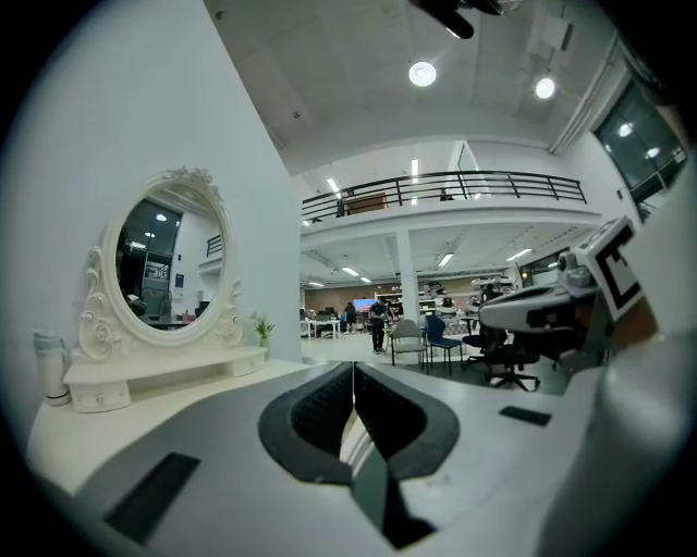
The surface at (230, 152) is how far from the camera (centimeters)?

Roughly 61.3 cm.

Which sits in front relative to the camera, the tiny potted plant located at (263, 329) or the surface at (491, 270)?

The tiny potted plant located at (263, 329).

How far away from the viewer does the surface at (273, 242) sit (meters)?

Roughly 1.010 m.

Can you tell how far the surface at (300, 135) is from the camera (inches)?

Roughly 140.7 in.

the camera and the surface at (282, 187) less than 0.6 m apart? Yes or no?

No.

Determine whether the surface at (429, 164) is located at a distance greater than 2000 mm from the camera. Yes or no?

Yes.

